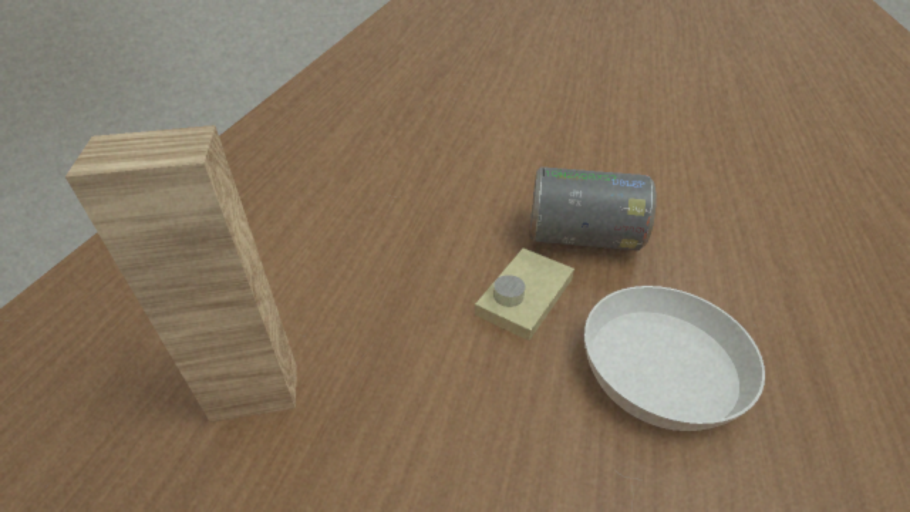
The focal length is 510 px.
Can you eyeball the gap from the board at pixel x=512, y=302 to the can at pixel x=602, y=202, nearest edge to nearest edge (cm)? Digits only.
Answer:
1.4
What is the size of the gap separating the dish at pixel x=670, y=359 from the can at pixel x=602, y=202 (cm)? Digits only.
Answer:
5.4
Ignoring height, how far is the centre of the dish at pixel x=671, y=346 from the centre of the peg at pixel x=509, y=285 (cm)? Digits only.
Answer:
13.6
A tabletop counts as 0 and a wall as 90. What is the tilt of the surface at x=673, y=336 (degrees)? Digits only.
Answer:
0
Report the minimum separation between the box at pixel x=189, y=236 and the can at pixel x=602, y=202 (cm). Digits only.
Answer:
24.3
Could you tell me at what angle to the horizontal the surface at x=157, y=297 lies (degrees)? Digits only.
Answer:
90
